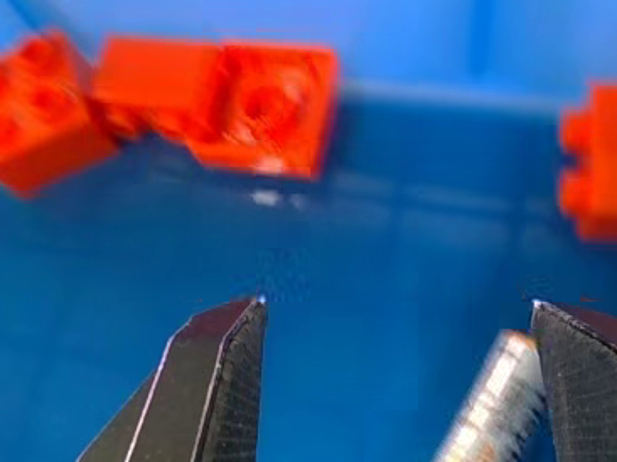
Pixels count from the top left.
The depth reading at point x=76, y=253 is 18 cm.
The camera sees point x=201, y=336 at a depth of 8 cm.
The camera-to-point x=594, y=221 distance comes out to 14 cm.
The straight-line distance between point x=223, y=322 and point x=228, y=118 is 9 cm.
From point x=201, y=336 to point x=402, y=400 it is 8 cm.
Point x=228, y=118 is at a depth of 17 cm.
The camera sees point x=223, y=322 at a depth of 8 cm.
